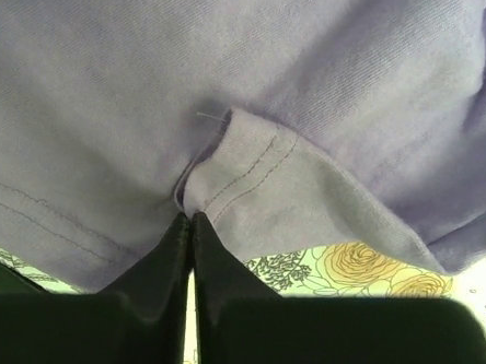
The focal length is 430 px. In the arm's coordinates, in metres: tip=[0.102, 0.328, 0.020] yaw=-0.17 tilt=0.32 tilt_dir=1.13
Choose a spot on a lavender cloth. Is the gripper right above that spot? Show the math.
Lavender cloth: pixel (310, 72)
Where the gripper would land: (190, 212)
Gap right in the image ~ 0.035 m
Gap up in the image ~ 0.053 m
Image right, in the arm's axes = (cos(yaw), sin(yaw)) = (cos(-0.17), sin(-0.17)) = (0.986, -0.169)
Image up, in the arm's axes = (-sin(yaw), cos(yaw)) = (0.169, 0.986)
Move = gap right * image right + gap up * image up = 0.035 * (0.986, -0.169) + 0.053 * (0.169, 0.986) = (0.043, 0.046) m
Target = tip + move = (0.102, 0.328) + (0.043, 0.046) = (0.145, 0.374) m
Length of the move = sqrt(0.043**2 + 0.046**2) = 0.063 m
Lined up (within 0.02 m)? 0.063 >= 0.02, so no
